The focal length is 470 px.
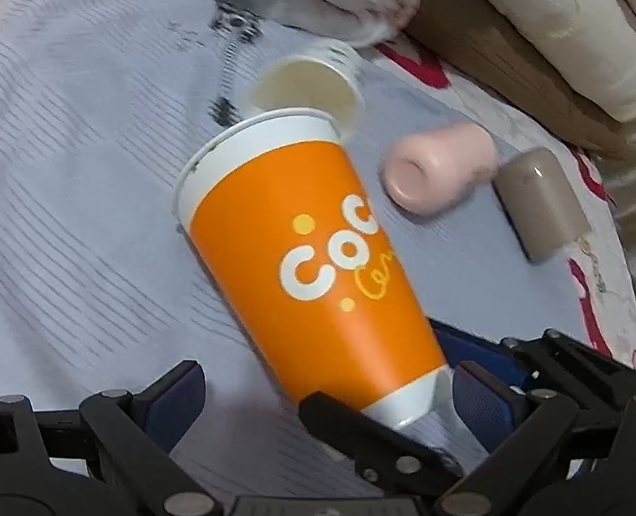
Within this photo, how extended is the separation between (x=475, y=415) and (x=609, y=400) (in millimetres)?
75

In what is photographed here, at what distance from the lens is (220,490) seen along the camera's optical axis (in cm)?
18.7

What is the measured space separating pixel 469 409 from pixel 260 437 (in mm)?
117

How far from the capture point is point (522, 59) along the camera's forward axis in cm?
56.1

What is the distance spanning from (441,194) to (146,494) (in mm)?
294

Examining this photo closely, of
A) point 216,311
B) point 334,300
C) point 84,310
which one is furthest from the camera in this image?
point 216,311

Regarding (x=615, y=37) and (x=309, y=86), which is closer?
(x=309, y=86)

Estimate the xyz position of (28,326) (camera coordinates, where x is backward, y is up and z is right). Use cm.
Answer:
(-16.8, -2.8, -12.0)

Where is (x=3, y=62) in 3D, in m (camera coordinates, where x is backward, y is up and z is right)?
(-0.198, 0.106, -0.171)

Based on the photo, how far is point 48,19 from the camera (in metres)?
0.223

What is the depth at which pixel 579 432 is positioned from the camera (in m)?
0.084

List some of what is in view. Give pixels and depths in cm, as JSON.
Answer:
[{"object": "grey cloth", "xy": [33, 221], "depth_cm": 18.6}]

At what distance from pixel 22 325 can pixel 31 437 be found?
115mm

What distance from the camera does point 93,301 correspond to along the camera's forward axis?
192 mm

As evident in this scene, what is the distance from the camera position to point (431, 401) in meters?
0.161

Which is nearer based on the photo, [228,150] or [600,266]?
[228,150]

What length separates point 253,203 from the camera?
0.557 ft

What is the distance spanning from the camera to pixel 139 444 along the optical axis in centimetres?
7.6
